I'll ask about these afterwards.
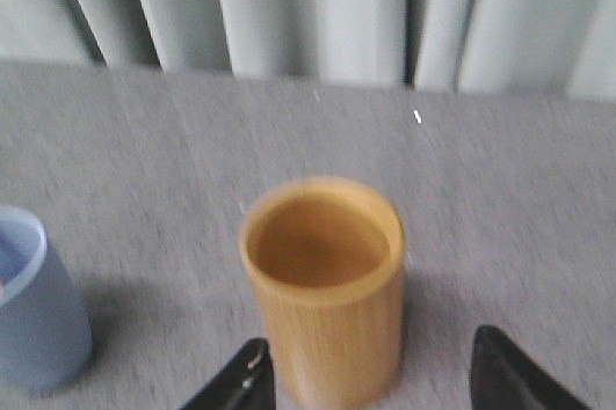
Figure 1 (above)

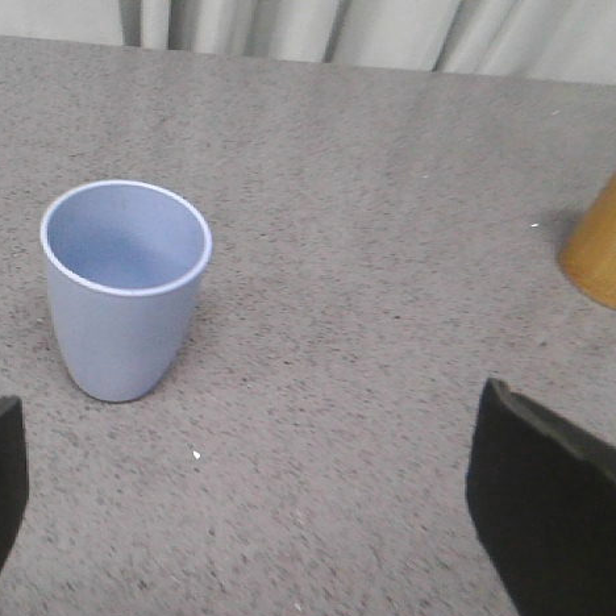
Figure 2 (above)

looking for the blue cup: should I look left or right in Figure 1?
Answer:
left
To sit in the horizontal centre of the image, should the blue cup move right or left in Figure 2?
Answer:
right
